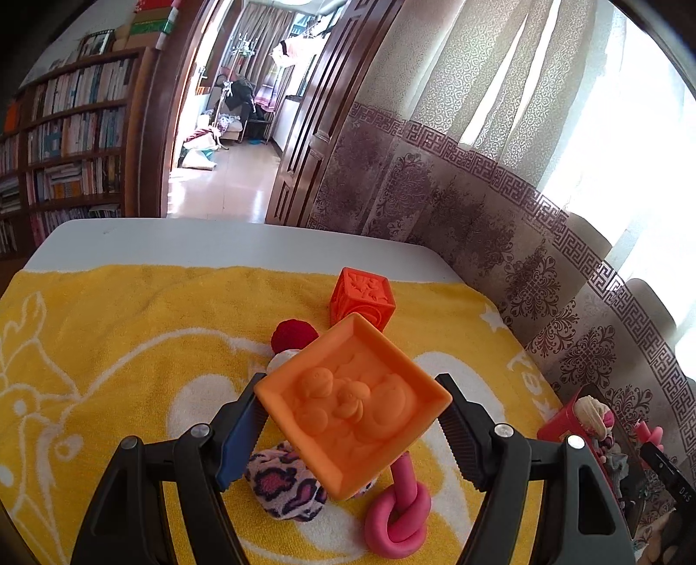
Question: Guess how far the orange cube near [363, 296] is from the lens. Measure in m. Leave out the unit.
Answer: 0.267

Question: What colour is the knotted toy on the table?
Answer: The knotted toy is pink.

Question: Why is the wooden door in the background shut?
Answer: It isn't shut; it's open.

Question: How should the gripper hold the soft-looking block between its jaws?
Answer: Grip it gently on opposite sides, without squashing it.

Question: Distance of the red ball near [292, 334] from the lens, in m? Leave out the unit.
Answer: 0.213

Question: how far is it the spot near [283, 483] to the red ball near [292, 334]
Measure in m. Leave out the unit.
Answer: 0.121

